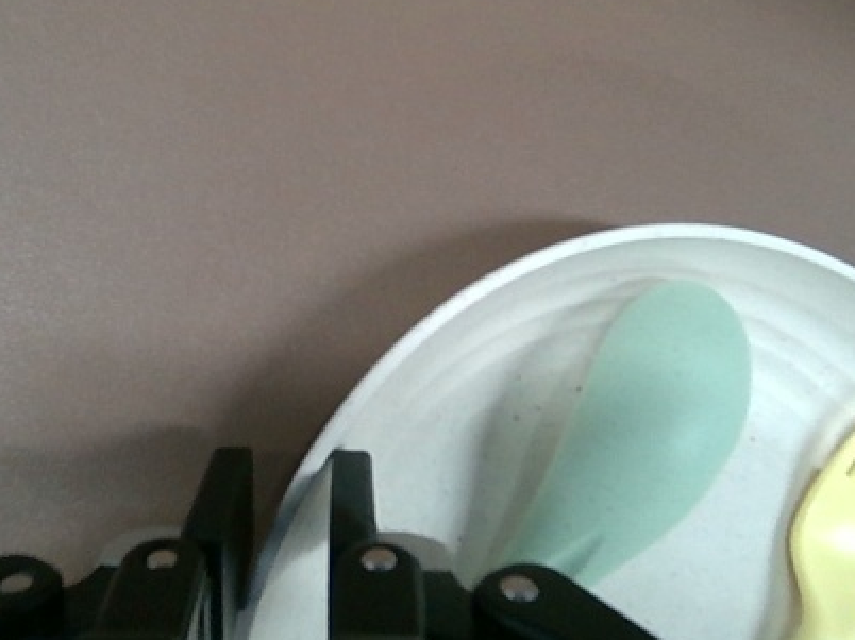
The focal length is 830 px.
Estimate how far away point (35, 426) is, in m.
0.163
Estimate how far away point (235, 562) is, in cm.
14.2
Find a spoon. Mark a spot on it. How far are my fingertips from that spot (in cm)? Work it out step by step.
Where the fingertips would meet: pixel (288, 531), depth ~ 16.4 cm
Spoon: pixel (654, 428), depth ~ 17.7 cm
Forward = object depth - fingertip depth = 17.7 - 16.4 = 1.3 cm
Right of the fingertips ~ 7.8 cm
Down from the fingertips ~ -1.7 cm
Distance = sqrt(forward**2 + right**2 + down**2) = sqrt(1.3**2 + 7.8**2 + (-1.7)**2) = 8.1 cm
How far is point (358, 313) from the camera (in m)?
0.182
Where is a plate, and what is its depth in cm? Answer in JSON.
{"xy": [449, 413], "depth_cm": 17.5}
